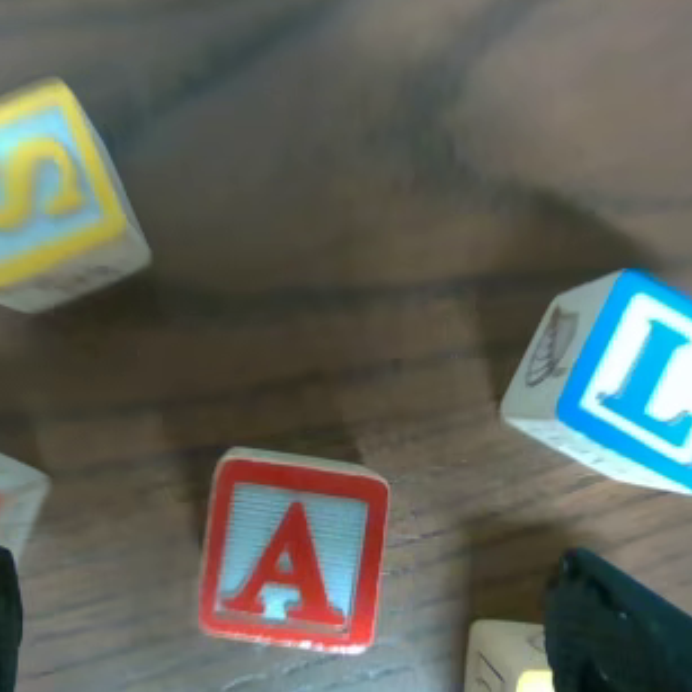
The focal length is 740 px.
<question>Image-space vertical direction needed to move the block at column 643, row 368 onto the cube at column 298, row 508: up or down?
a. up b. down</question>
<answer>b.</answer>
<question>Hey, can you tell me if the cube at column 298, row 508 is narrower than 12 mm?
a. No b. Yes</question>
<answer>a.</answer>
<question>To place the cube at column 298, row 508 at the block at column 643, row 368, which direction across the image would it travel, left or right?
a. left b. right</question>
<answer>b.</answer>
